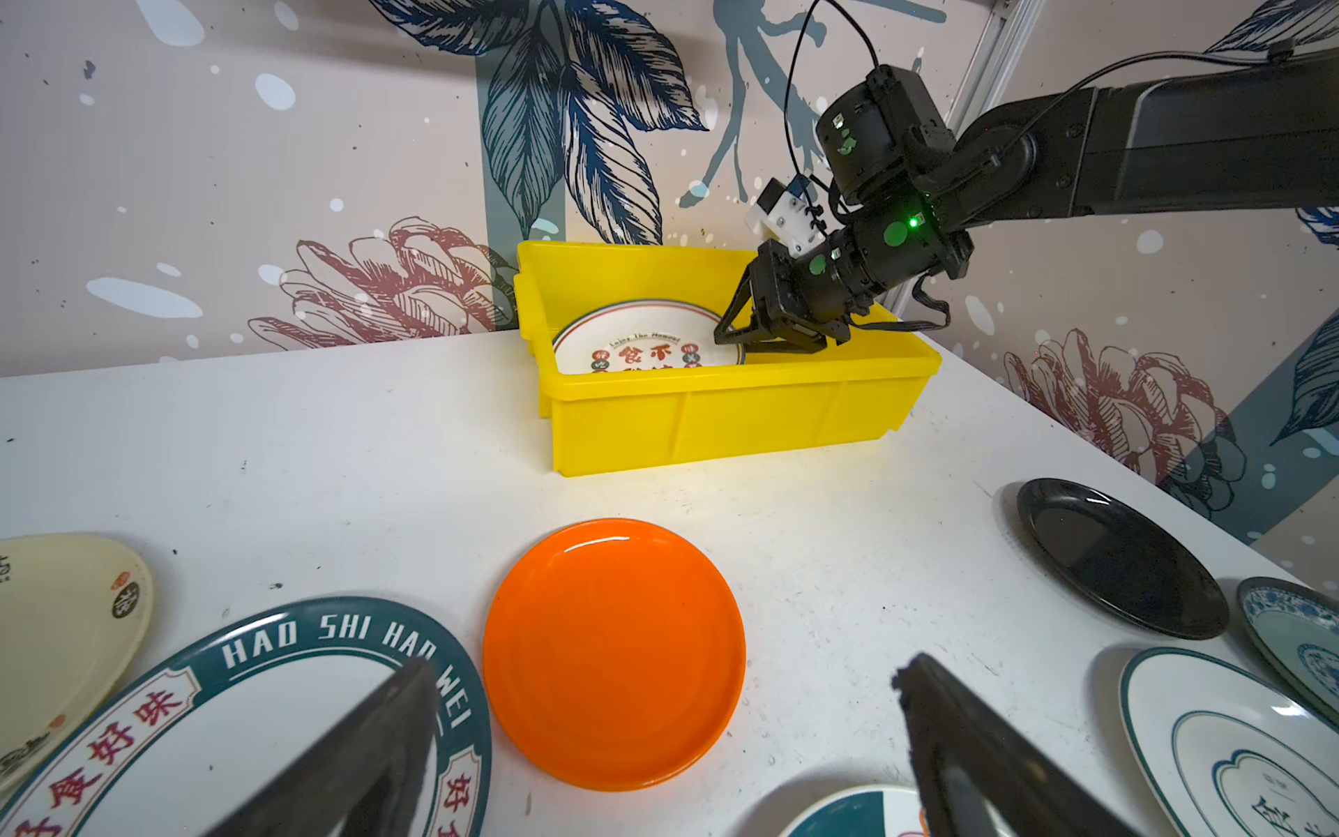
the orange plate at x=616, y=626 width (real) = 15 cm.
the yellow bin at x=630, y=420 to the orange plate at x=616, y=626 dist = 14 cm.
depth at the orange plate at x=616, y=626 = 29 cm.
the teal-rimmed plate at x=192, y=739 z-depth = 22 cm.
